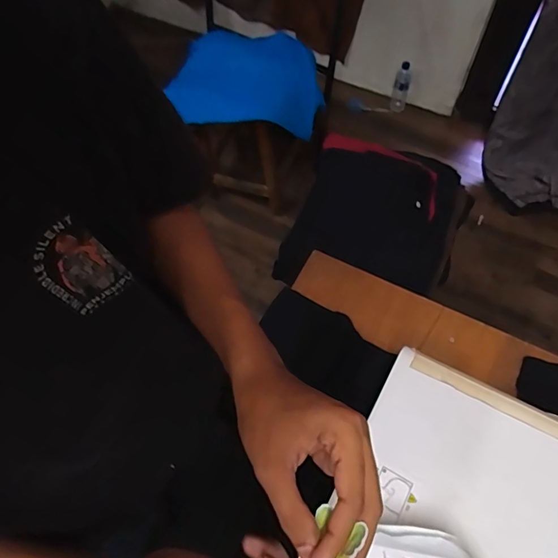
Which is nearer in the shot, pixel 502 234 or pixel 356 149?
pixel 356 149

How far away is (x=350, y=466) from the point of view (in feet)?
0.929

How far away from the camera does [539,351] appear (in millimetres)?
718

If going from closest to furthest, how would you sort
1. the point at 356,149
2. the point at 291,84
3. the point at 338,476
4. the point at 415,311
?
1. the point at 338,476
2. the point at 415,311
3. the point at 356,149
4. the point at 291,84

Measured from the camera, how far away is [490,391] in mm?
548

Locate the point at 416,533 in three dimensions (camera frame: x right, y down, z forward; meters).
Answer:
(0.132, 0.244, 0.435)

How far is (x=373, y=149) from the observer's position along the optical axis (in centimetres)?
114.3

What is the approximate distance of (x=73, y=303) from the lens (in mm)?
301

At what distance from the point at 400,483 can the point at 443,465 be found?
0.177 feet

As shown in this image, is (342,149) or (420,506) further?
(342,149)

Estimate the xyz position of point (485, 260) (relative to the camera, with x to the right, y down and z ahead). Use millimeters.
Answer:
(776, -69, 1700)

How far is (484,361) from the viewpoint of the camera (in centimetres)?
72.3

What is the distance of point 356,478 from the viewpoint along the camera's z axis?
28.1cm

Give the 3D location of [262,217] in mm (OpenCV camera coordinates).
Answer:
(-64, -244, 1799)

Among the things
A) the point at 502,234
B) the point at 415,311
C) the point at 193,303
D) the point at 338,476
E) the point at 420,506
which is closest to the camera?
the point at 338,476

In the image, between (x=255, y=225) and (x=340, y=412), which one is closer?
(x=340, y=412)

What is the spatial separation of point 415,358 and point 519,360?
253 millimetres

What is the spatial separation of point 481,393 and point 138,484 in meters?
0.400

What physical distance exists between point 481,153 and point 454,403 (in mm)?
1691

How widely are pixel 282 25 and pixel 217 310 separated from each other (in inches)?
79.34

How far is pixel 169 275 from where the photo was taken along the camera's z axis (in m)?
0.411

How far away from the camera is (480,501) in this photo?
0.488m

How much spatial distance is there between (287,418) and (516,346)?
559 mm
